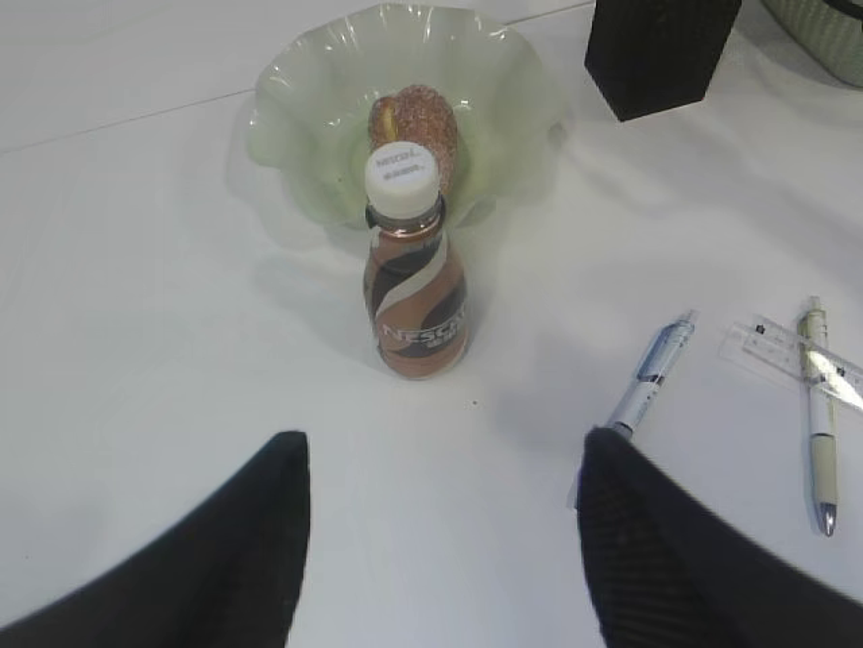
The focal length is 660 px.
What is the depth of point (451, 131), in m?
0.442
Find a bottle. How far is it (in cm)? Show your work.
Position in the image: (414, 286)
Endpoints: (368, 261), (459, 258)
Size in pixels = √((459 − 368)² + (261 − 258)²) = 91 px
Physical size ≈ 4.7 cm
Depth = focal length × physical size ÷ size in pixels = 660 × 4.7 ÷ 91 = 34.1 cm
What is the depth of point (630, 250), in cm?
45.1
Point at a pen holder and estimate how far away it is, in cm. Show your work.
Position in the image: (654, 50)
Endpoints: (585, 60), (718, 60)
Size in pixels = 718 − 585 = 133 px
Physical size ≈ 9.8 cm
Depth = focal length × physical size ÷ size in pixels = 660 × 9.8 ÷ 133 = 48.6 cm
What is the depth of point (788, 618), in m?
0.065
